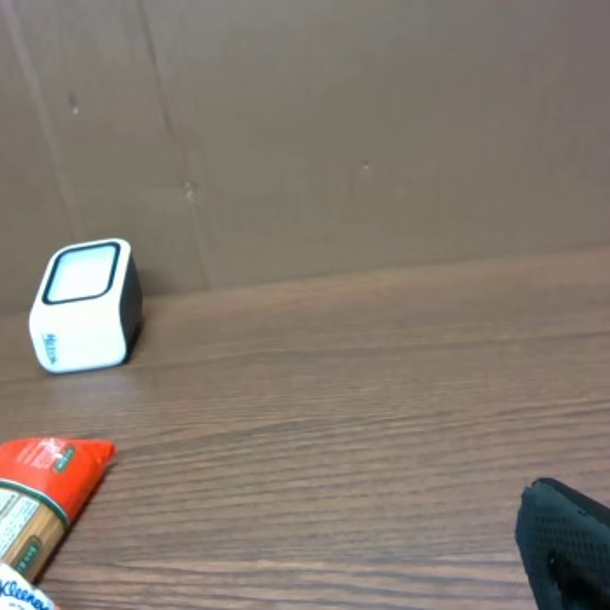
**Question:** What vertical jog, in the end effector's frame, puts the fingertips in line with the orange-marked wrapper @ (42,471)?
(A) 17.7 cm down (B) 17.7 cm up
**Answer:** (A) 17.7 cm down

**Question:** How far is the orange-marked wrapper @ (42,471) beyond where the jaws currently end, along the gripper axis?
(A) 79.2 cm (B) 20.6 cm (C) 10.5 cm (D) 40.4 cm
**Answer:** (B) 20.6 cm

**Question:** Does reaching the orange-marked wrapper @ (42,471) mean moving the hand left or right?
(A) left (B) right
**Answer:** (A) left

